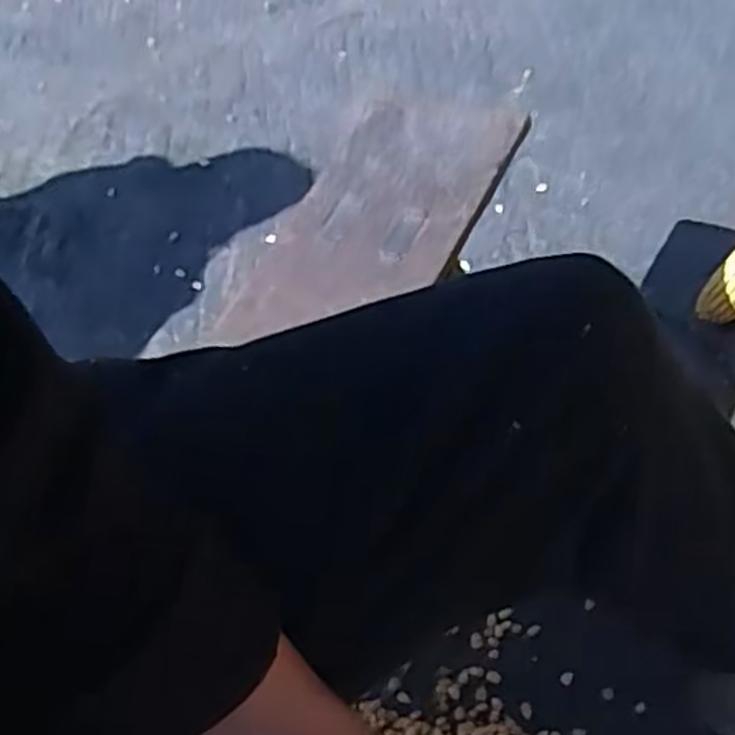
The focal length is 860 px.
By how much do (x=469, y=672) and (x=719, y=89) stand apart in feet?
2.717

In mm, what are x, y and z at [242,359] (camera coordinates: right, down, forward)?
(-53, -2, 392)

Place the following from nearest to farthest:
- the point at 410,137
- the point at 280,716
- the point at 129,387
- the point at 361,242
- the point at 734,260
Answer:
1. the point at 280,716
2. the point at 129,387
3. the point at 361,242
4. the point at 410,137
5. the point at 734,260

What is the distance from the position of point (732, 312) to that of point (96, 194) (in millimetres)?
799

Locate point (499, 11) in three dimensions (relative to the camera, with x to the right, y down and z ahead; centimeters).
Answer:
(19.7, -50.6, 132.0)

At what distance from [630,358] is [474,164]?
13.53 inches

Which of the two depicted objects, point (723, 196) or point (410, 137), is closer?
point (410, 137)

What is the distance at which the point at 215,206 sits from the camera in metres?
1.124

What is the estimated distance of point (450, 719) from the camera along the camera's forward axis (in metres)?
0.668

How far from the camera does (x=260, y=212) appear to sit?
1.088m

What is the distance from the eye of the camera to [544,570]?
0.368m

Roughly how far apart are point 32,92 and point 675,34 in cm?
89.7

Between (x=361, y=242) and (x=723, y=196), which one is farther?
(x=723, y=196)

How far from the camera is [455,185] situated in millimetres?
659

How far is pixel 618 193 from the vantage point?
1.025 m

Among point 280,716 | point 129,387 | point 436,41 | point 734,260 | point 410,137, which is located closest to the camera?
point 280,716

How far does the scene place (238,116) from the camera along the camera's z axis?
1255mm

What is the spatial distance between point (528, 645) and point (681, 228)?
54.2cm

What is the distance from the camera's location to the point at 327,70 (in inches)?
49.88

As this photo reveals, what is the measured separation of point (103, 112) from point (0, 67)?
0.229 meters

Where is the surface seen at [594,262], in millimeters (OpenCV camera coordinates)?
(105, -47, 398)

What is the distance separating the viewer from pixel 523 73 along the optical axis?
1.203 m

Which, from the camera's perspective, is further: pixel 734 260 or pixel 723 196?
pixel 723 196
